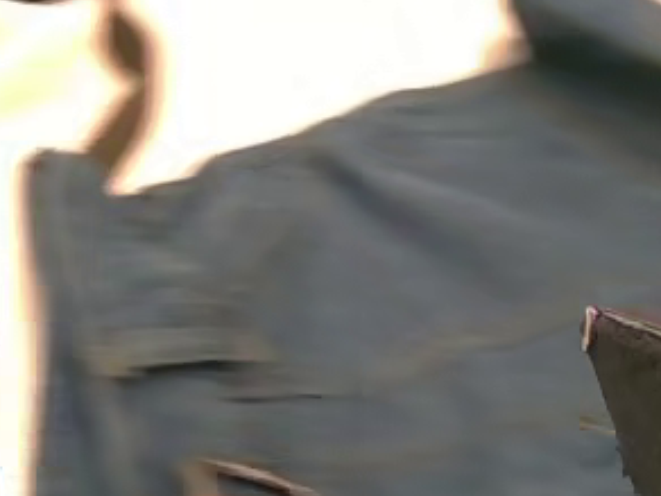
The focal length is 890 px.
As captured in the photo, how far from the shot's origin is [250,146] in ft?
1.266

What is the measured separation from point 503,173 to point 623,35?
0.083 m

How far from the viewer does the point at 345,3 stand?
49.8 centimetres

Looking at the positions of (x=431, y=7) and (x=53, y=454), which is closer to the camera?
(x=53, y=454)

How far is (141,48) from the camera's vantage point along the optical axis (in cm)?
46.0

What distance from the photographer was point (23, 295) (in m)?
0.321

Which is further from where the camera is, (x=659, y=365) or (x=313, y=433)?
(x=313, y=433)

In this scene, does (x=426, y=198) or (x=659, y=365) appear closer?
(x=659, y=365)

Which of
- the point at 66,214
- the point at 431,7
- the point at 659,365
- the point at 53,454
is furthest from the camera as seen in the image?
the point at 431,7

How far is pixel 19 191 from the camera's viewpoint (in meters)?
0.362

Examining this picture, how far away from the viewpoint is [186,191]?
35.8 cm

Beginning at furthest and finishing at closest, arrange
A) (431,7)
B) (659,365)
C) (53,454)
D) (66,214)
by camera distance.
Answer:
(431,7)
(66,214)
(53,454)
(659,365)

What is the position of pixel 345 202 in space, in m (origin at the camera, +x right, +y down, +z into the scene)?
(0.004, -0.018, 0.355)

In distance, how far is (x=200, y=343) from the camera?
11.44 inches

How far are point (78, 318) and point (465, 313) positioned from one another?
13.1cm

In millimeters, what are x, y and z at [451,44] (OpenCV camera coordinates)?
(57, -100, 462)

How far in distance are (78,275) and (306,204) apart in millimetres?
94

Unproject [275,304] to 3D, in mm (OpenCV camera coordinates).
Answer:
(-20, 19, 309)

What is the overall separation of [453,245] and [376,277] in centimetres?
3.3

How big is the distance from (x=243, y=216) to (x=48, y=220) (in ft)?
0.243

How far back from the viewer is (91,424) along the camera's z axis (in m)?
0.263

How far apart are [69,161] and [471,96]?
17.9 cm

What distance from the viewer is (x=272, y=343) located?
0.970 ft
